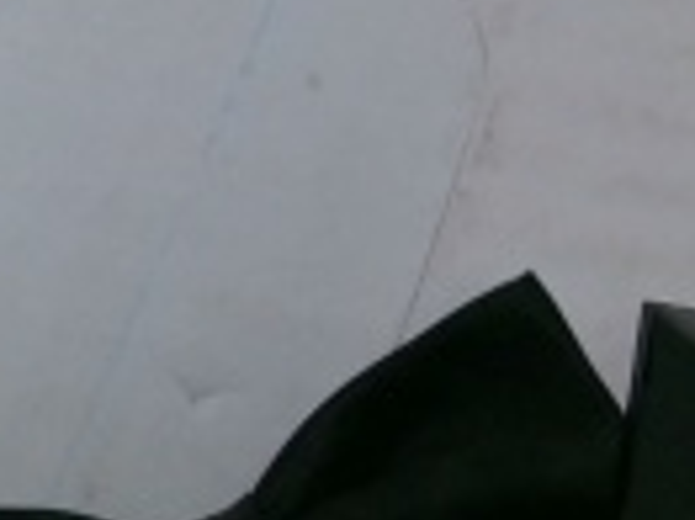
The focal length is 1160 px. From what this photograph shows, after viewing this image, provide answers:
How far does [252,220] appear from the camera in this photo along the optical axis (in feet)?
0.568

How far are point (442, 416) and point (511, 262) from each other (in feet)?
0.112

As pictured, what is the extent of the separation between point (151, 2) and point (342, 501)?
9.3 cm

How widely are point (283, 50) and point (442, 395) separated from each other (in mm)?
68

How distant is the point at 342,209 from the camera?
0.569 ft

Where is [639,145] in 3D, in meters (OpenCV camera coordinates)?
(0.041, -0.016, 0.177)

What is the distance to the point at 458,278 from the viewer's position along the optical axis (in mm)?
169

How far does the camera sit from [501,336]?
0.146 meters

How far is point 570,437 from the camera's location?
14.4cm

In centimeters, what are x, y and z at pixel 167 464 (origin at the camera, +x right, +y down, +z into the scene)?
(-2.5, 2.8, 15.8)

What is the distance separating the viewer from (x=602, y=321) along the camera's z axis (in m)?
0.166

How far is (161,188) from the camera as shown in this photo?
175 mm

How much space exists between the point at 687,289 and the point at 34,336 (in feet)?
0.301

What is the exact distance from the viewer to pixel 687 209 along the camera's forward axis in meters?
0.173

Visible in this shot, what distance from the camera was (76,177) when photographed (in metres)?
0.177

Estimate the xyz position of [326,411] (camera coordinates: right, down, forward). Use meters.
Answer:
(-0.003, 0.019, 0.144)
